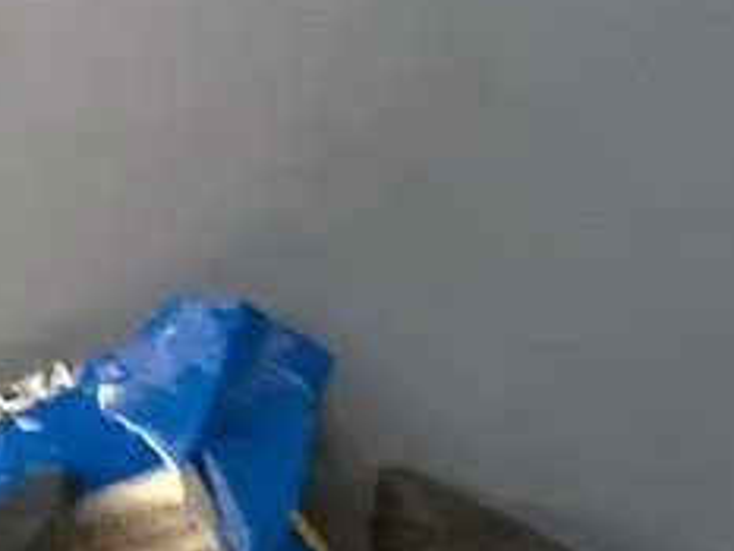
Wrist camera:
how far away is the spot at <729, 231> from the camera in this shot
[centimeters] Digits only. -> 8.8
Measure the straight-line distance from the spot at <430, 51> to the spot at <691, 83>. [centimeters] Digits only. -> 2.0
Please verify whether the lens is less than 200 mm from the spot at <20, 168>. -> Yep
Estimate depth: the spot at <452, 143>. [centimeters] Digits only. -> 9.1
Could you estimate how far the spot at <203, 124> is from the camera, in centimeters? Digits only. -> 9.7
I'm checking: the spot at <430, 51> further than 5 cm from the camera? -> Yep
